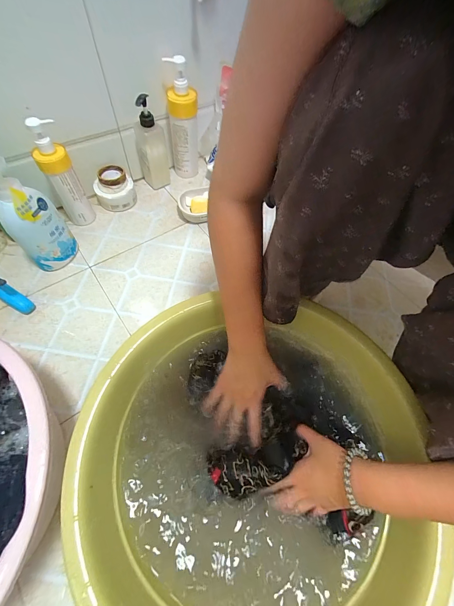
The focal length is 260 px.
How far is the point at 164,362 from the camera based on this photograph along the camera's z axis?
426mm

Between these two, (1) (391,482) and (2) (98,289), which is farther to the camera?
(2) (98,289)

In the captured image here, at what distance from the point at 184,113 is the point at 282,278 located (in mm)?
670

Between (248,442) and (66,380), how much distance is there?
36.8 cm

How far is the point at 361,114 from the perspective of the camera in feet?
0.53

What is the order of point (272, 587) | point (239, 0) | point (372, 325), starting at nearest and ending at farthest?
point (272, 587), point (372, 325), point (239, 0)

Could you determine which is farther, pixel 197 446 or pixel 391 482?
pixel 197 446

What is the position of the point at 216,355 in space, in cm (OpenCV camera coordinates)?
(-1.7, 8.9, 44.4)

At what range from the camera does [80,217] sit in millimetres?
683

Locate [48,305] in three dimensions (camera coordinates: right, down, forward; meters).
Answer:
(-0.399, 0.005, 0.586)

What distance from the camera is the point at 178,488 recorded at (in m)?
0.36

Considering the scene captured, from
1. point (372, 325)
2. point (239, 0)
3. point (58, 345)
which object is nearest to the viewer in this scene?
point (58, 345)

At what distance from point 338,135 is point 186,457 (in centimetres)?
41.6

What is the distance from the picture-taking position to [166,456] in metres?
0.38

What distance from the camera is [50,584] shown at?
37.0 centimetres

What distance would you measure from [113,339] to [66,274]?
0.21 metres

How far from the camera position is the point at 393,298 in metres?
0.64

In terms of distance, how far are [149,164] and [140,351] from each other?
589 millimetres

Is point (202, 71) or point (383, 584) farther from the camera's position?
point (202, 71)

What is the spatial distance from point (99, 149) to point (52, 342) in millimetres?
511

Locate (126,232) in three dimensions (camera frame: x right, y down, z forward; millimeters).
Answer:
(-271, -191, 709)

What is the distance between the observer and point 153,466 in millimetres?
373

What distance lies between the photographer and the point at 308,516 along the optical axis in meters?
0.37
